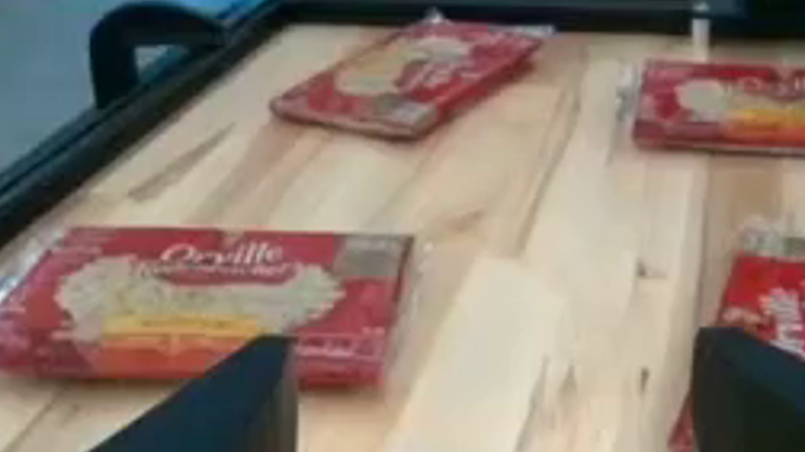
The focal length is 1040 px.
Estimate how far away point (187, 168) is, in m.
0.588
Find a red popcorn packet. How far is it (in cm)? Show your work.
Pixel: (139, 299)
Opposite edges: (0, 298), (397, 312)
Size in the image = √((397 - 0)² + (312 - 298)²) = 397 px
True size ≈ 16.5 cm
Depth = focal length × true size / size in the image = 1040 × 16.5 / 397 = 43.2 cm
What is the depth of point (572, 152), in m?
0.576
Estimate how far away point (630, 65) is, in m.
0.700
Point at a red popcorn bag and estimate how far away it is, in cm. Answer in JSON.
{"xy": [710, 107], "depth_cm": 58.7}
